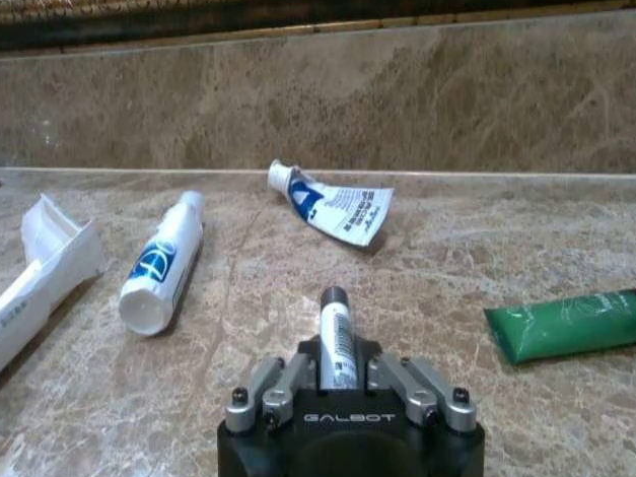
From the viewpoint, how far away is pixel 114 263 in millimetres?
327

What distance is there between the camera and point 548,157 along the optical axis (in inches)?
14.26

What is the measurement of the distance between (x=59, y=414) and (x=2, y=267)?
21.1cm

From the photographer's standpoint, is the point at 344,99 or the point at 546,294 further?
the point at 344,99

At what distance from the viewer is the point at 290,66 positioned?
388 millimetres

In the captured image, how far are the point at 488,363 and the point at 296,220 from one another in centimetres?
20.9

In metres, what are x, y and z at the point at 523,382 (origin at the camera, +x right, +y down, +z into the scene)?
(0.125, 0.066, 0.197)

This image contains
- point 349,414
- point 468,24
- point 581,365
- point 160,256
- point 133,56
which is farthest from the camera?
point 133,56

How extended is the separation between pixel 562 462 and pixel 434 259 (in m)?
0.15

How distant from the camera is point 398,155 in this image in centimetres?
39.9

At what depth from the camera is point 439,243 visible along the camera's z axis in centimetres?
30.4

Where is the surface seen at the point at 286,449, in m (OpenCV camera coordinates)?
(-0.011, 0.056, 0.116)

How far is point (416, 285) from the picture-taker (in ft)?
0.88

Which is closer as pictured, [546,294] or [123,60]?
[546,294]

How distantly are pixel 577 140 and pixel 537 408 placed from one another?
272 mm

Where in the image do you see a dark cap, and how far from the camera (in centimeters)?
(334,296), 23.1 centimeters

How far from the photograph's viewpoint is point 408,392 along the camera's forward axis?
0.438ft

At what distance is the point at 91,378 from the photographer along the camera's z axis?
0.753ft
